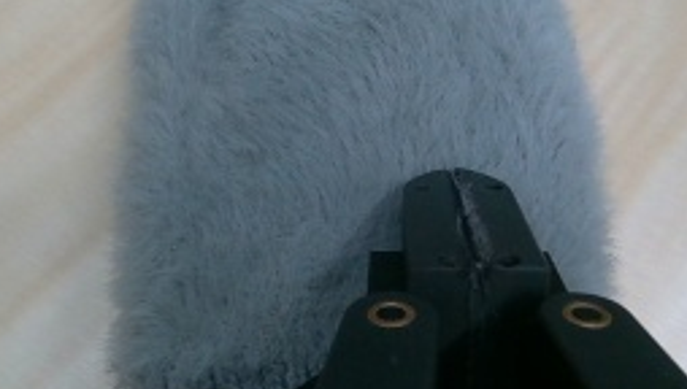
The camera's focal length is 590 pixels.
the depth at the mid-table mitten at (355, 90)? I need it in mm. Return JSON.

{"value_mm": 124}

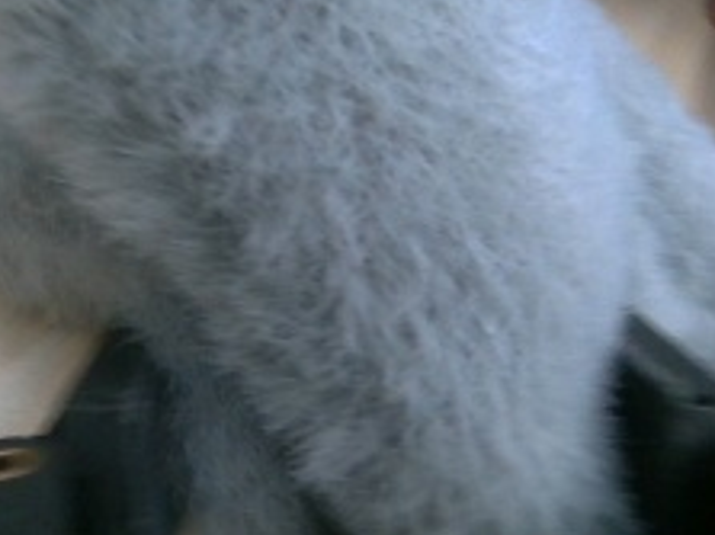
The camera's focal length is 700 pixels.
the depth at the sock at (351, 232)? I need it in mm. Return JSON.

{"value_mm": 73}

